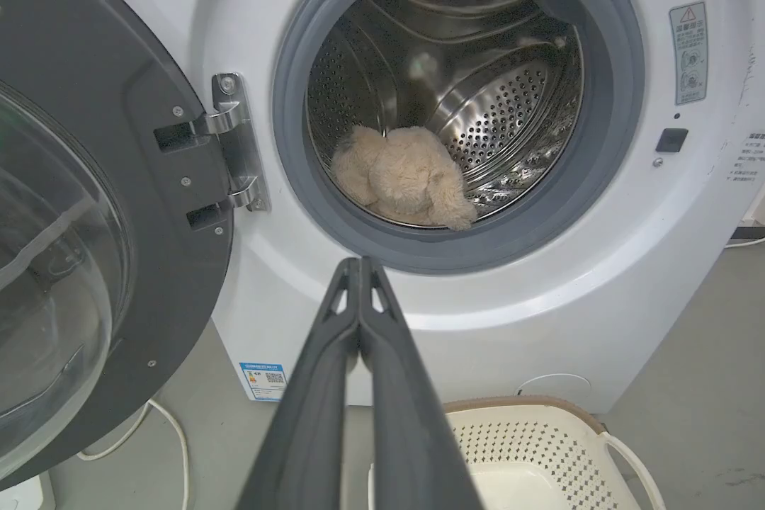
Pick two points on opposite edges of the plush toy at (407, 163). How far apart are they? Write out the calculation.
Physical span ≈ 12.8 cm
Edges: (399, 221), (413, 127)
Span in the image = √((413 - 399)² + (221 - 127)²) = 95 px
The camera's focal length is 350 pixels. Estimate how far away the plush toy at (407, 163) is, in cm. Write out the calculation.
Distance = focal length · physical span / span in the image = 350 · 12.8 / 95 = 47.2 cm
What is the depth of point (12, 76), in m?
0.202
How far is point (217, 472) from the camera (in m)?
0.543
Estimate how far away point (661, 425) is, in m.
0.562
